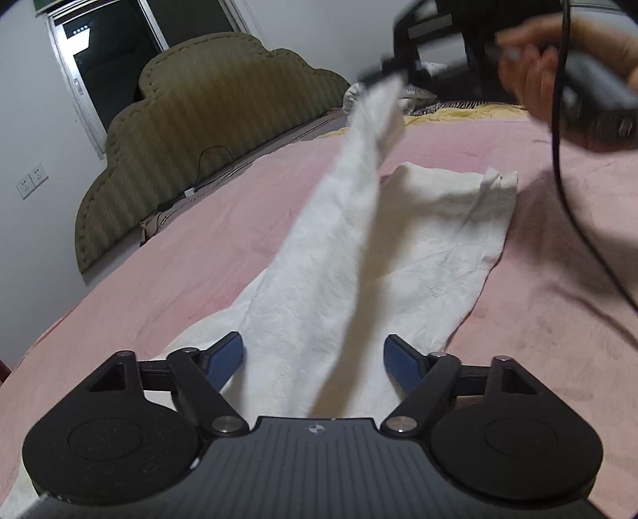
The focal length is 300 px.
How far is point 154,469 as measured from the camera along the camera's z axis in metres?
0.045

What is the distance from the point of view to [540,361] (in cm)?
10.8

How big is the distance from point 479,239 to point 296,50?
2.104m

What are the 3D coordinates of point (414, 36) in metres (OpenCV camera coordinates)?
(0.075, -0.175, 0.164)

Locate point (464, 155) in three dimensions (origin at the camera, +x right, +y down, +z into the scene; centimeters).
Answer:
(18.8, -14.1, 31.9)

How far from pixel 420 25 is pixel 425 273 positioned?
0.187m

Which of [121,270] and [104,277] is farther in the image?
[104,277]

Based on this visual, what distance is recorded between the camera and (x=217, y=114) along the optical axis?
1399mm

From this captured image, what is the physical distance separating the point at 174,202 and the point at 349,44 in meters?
1.737

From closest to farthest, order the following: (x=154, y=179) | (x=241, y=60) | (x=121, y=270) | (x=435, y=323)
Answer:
(x=435, y=323)
(x=121, y=270)
(x=154, y=179)
(x=241, y=60)

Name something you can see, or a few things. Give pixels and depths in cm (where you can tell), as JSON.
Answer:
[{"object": "olive striped headboard", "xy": [199, 132], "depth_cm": 135.8}, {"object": "yellow blanket", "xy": [459, 112], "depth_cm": 54.6}, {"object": "dark window", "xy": [108, 56]}, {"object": "pink bedspread", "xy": [199, 248], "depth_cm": 41.2}, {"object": "black cable", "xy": [556, 161]}]

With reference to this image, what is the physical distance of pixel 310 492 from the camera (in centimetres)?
4.5

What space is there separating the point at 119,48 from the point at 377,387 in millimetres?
1889

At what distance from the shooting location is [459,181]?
0.885 feet

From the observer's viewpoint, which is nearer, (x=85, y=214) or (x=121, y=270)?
(x=121, y=270)

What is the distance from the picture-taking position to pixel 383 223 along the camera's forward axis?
260 mm

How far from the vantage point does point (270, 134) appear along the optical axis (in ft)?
5.371

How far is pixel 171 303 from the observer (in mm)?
305
